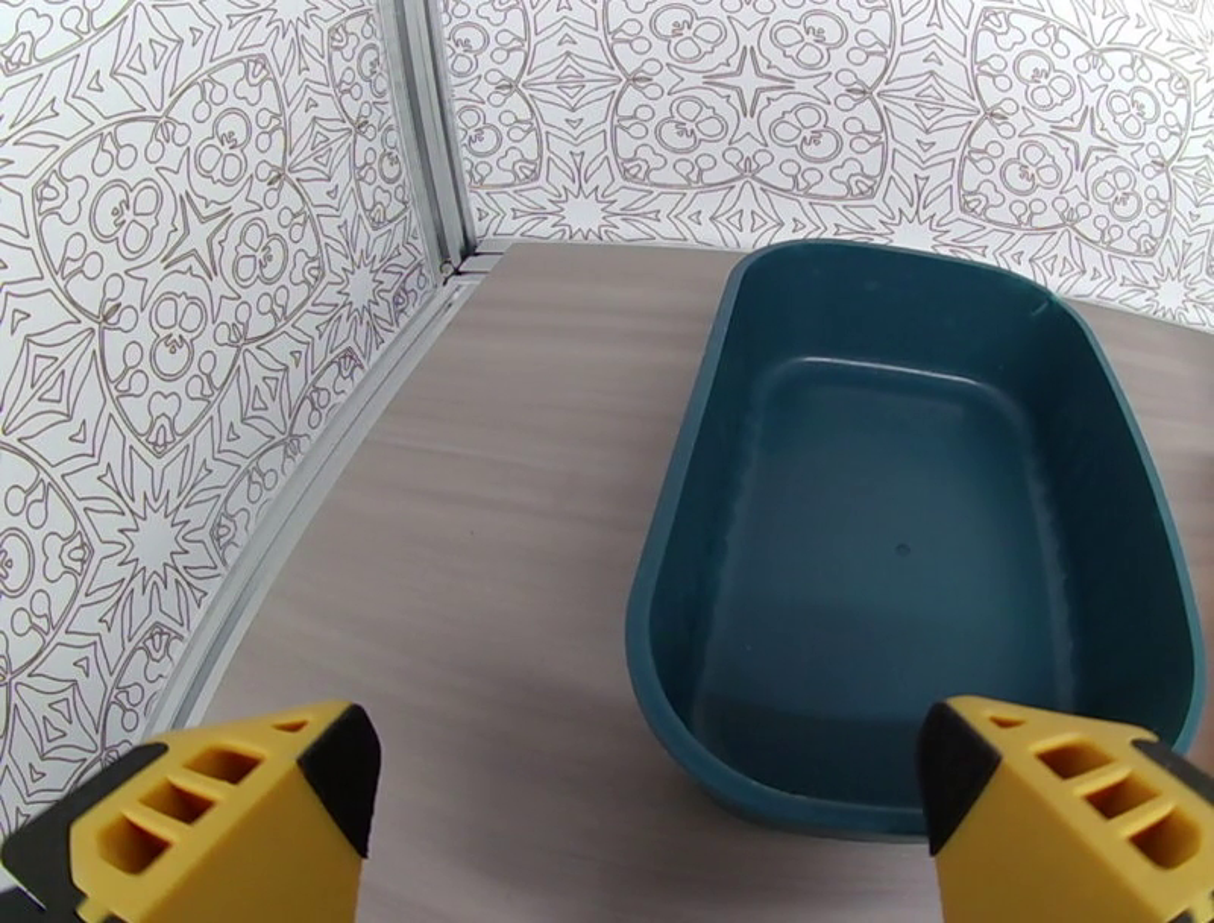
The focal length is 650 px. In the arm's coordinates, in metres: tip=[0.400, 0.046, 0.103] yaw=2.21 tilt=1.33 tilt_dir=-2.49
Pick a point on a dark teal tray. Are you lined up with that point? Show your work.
Dark teal tray: at (912, 507)
Where the gripper would land if it went straight down: (648, 865)
Error right in the picture ≈ 0.111 m
Error up in the picture ≈ 0.127 m
Picture right, in the arm's axes = (cos(yaw), sin(yaw)) = (cos(2.21), sin(2.21)) = (-0.597, 0.803)
Picture up, in the arm's axes = (-sin(yaw), cos(yaw)) = (-0.803, -0.597)
Move = error right * picture right + error up * picture up = 0.111 * (-0.597, 0.803) + 0.127 * (-0.803, -0.597) = (-0.168, 0.013) m
Target = tip + move = (0.400, 0.046) + (-0.168, 0.013) = (0.232, 0.059) m
Distance to move = sqrt((-0.168)^2 + 0.013^2) = 0.169 m
Lined up (within 0.02 m)? 0.169 >= 0.02, so no
